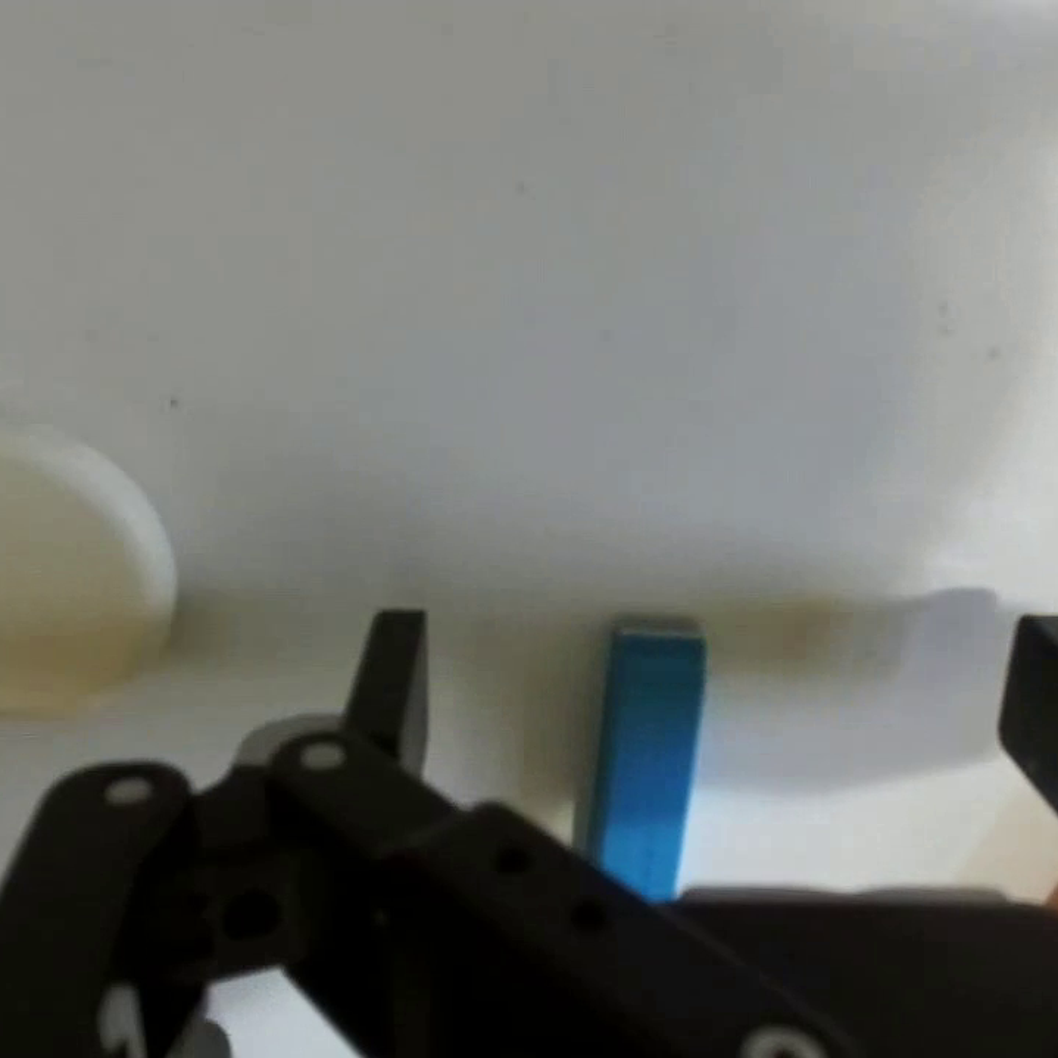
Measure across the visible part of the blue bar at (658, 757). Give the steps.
Actual span ~ 1.6 cm
Edges: (594, 747), (696, 764)
Apparent span = sqrt((696 - 594)**2 + (764 - 747)**2) = 103 px
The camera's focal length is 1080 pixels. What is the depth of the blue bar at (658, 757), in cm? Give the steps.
Depth = focal length * actual span / apparent span = 1080 * 1.6 / 103 = 16.8 cm
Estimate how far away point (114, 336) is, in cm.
14.8
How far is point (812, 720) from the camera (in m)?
0.174
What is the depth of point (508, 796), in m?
0.180
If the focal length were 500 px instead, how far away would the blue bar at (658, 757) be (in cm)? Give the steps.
Depth = focal length * actual span / apparent span = 500 * 1.6 / 103 = 7.8 cm
